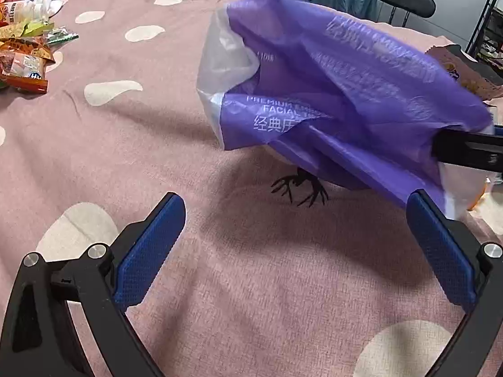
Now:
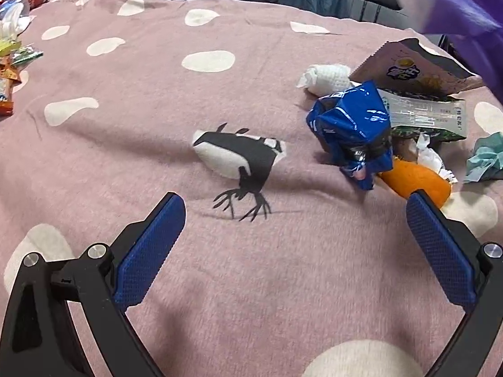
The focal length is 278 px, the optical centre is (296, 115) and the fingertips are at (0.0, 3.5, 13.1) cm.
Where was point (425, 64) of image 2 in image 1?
[465, 70]
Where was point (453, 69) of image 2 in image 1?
[489, 76]
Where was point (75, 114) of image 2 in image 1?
[119, 95]
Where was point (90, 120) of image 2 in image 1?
[137, 102]
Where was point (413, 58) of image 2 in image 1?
[455, 63]
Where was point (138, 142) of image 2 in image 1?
[193, 125]
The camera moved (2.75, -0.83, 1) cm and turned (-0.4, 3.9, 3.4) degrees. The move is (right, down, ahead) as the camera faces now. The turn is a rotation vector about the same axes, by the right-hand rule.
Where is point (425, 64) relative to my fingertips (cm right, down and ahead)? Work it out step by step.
Match in image 1: (465, 70)
Lens distortion: too large to triangulate
Depth by eye ≈ 24.4 cm
Right of the camera ≈ 12.4 cm
Down from the camera ≈ -4.9 cm
From the fingertips = (right, down, depth) − fingertips = (12.4, -4.9, 24.4) − (0.0, 3.5, 13.1) = (12.4, -8.4, 11.3) cm
Between the fingers? no
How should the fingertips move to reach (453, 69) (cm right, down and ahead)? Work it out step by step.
Match in image 1: (489, 76)
Lens distortion: too large to triangulate
Depth by eye ≈ 23.5 cm
Right of the camera ≈ 15.2 cm
Down from the camera ≈ -4.4 cm
From the fingertips = (right, down, depth) − fingertips = (15.2, -4.4, 23.5) − (0.0, 3.5, 13.1) = (15.2, -7.9, 10.4) cm
Between the fingers? no
